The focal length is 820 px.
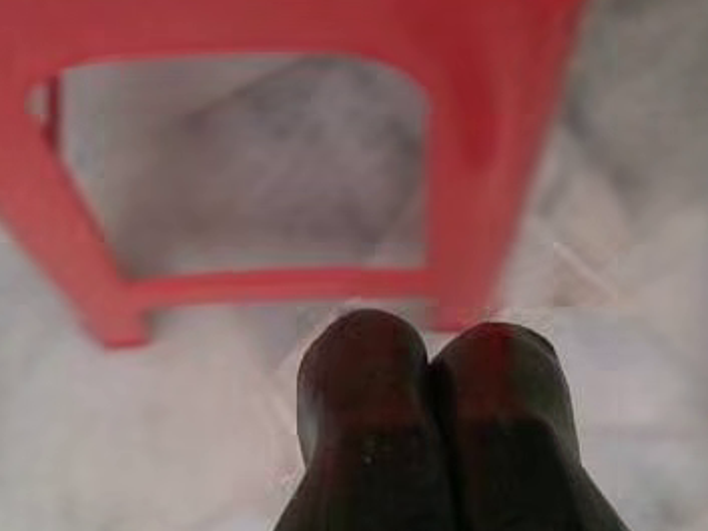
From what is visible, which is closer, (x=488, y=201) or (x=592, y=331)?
(x=488, y=201)

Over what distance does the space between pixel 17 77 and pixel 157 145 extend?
17.14 inches

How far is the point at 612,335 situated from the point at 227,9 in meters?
0.498

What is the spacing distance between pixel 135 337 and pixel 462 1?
17.58 inches

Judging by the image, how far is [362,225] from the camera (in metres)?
0.690

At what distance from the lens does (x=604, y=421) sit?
0.646 metres

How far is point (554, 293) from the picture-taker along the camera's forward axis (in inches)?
26.62

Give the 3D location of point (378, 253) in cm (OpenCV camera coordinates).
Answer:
(2.0, -0.9, 68.3)

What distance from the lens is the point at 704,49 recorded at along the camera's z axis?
0.770 m

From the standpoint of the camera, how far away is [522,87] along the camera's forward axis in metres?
0.318

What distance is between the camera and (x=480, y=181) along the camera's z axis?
15.39 inches

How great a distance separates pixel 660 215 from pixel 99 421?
501mm

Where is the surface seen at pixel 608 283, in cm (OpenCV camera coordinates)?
(21.3, 1.6, 67.9)

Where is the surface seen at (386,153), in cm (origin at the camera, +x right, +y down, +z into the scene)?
(2.8, -9.4, 70.8)

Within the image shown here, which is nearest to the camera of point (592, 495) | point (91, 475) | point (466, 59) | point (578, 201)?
point (592, 495)

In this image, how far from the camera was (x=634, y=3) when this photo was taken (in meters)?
0.781

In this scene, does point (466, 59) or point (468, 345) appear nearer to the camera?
point (468, 345)

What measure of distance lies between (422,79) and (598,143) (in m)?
0.463

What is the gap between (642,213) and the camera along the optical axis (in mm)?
701

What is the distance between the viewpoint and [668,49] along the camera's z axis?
2.514 feet

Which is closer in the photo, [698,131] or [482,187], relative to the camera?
[482,187]

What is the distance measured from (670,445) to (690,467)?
23 mm

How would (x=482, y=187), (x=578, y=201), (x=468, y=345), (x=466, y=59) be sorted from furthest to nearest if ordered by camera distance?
(x=578, y=201)
(x=482, y=187)
(x=466, y=59)
(x=468, y=345)
